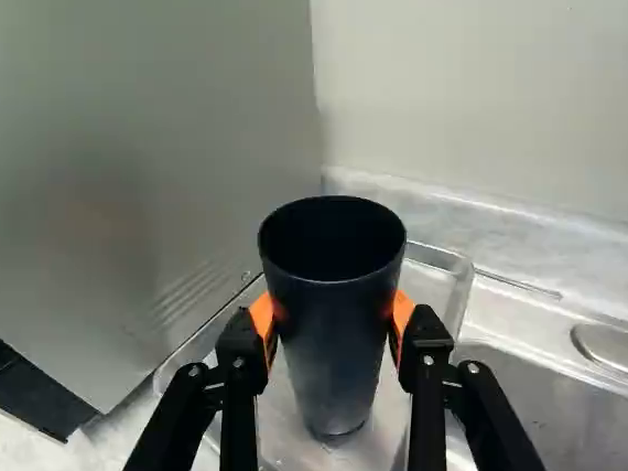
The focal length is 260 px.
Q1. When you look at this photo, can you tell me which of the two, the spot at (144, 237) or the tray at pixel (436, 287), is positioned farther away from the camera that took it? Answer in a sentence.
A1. The tray at pixel (436, 287) is further away.

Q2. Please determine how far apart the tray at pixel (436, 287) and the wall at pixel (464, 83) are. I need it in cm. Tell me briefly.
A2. ~24.6 cm

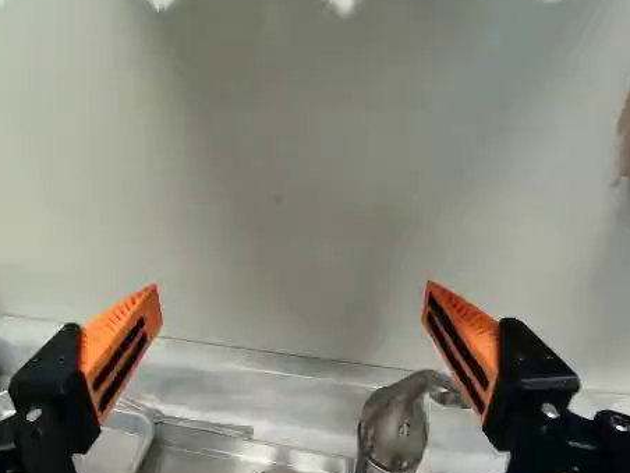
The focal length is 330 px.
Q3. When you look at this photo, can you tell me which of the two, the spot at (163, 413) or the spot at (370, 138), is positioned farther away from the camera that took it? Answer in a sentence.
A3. The spot at (163, 413) is further away.

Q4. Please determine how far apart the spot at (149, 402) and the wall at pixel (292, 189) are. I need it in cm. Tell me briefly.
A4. ~35.1 cm

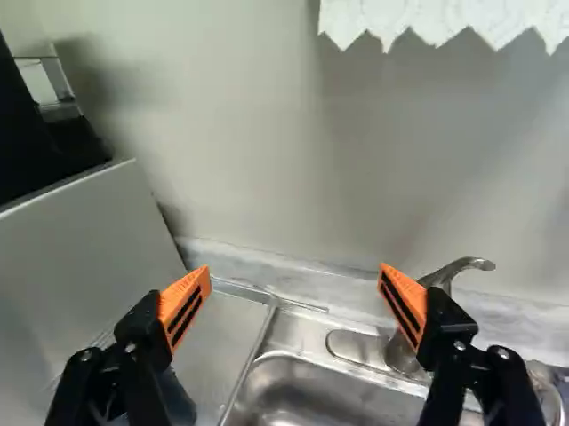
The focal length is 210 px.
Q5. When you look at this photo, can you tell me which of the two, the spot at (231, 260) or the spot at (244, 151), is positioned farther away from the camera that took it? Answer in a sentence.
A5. The spot at (231, 260) is further away.

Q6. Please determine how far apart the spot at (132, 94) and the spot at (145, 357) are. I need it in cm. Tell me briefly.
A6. ~45.1 cm

